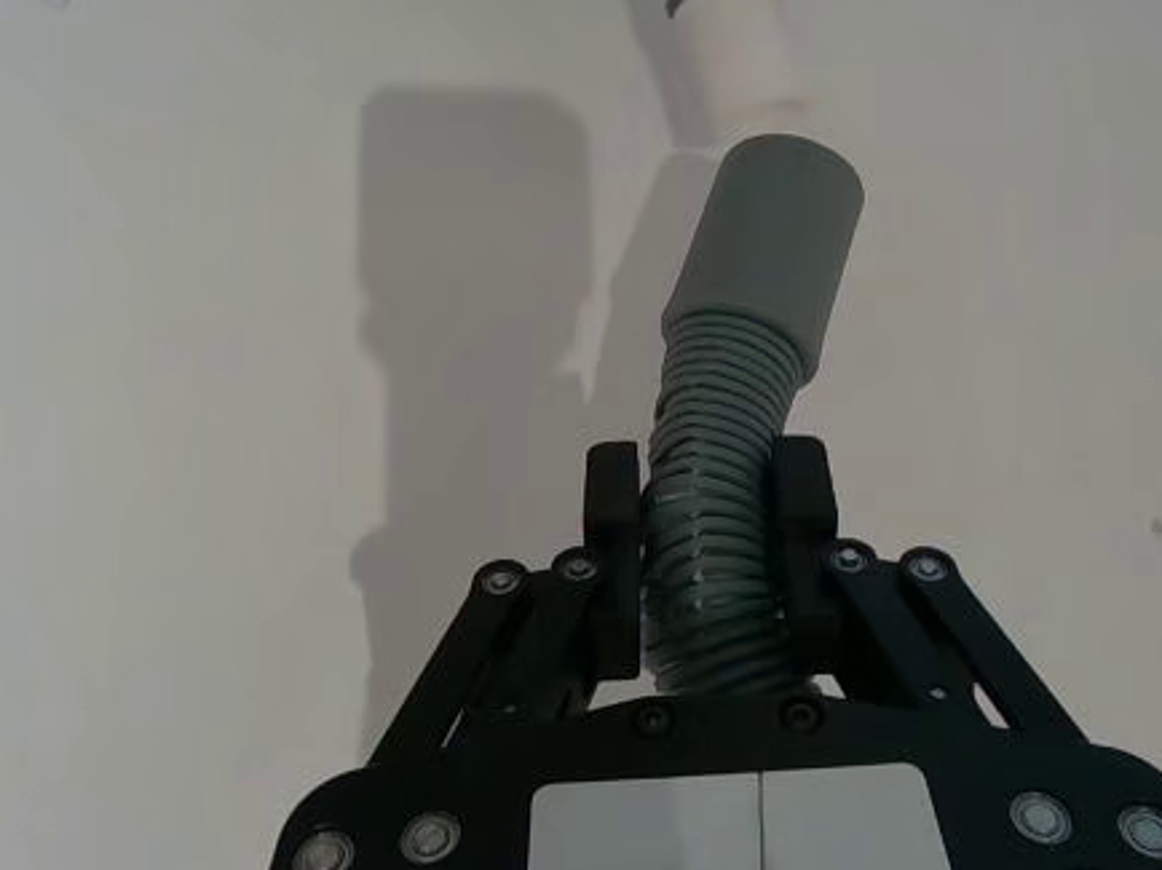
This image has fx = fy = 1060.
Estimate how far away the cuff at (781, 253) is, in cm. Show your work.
Physical size ~ 2.6 cm
Endpoints: (700, 224), (840, 275)
Apparent size = sqrt((840 - 700)**2 + (275 - 224)**2) = 149 px
Depth = focal length * physical size / apparent size = 1060 * 2.6 / 149 = 18.5 cm
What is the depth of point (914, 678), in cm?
13.4
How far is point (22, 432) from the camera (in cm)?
19.3
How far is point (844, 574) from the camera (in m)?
0.151
